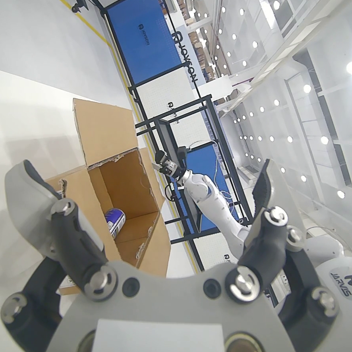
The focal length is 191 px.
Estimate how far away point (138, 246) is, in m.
0.458
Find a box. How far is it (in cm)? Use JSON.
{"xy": [116, 179], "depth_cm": 64.5}
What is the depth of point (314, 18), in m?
3.554
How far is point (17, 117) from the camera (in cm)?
40.3
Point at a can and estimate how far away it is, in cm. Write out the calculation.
Location: (114, 219)
Edge pixels: (112, 208), (120, 230)
Span in pixels = √((120 - 112)² + (230 - 208)²) = 23 px
Physical span ≈ 7.0 cm
Distance from the camera = focal length × physical span / span in pixels = 191 × 7.0 / 23 = 58.1 cm
